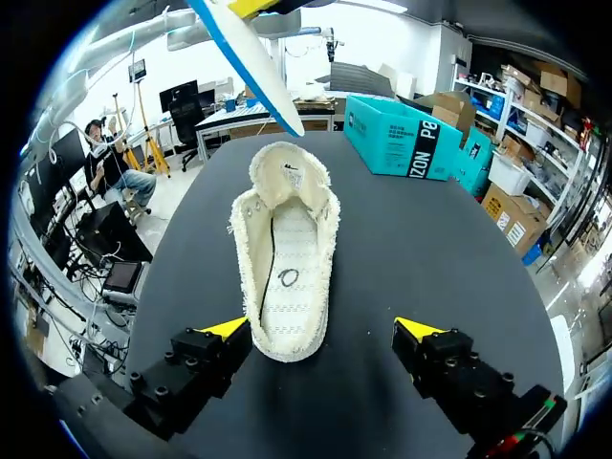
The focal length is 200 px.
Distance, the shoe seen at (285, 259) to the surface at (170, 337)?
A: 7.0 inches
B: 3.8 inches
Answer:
A
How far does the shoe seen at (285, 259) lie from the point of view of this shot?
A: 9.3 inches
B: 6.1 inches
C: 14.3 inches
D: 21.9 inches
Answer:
A
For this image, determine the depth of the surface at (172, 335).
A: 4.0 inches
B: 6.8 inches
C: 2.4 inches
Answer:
B
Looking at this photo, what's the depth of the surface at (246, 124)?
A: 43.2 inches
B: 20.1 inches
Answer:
A
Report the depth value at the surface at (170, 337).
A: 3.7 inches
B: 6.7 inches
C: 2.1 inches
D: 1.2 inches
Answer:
B
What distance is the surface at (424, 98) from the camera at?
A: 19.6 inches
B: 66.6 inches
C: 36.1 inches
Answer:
B
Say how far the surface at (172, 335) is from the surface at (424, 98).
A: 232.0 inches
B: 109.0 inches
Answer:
B
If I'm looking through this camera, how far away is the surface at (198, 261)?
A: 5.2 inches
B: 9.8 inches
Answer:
B
